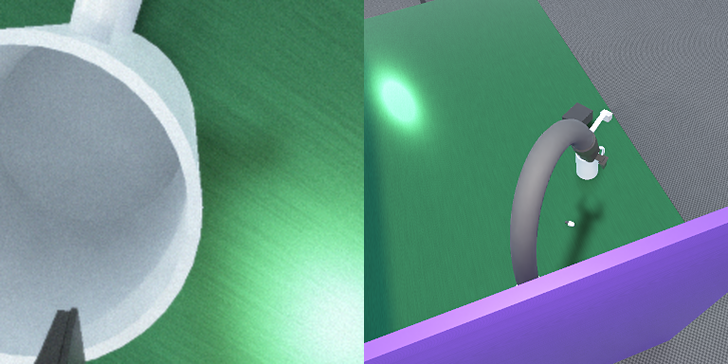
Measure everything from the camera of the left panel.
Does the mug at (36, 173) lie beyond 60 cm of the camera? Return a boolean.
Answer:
false
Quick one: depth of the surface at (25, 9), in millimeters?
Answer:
It's roughly 231 mm from the lens.
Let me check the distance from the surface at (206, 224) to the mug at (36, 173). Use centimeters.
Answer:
approx 6.7 cm
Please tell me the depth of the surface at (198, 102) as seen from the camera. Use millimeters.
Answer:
Roughly 239 mm.
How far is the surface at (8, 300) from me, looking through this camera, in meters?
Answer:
The camera is 0.173 m from the surface at (8, 300).
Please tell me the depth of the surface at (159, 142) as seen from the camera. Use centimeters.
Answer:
Maybe 23.9 cm.
